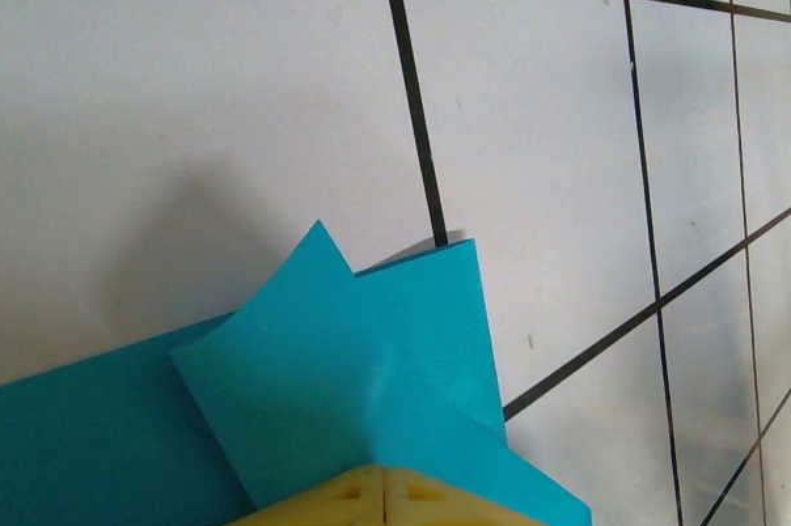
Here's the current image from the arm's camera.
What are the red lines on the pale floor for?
The lines on the pale surface are black, not red, and look like the gaps between tiles.
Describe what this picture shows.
A folded or overlapping blue, paper-like object lies over a white tiled surface with dark lines, with a yellow gripper at the bottom edge.
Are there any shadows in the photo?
Yes, a soft, blurry shadow falls on the pale surface to the left.
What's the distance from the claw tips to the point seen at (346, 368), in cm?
2.6 centimetres
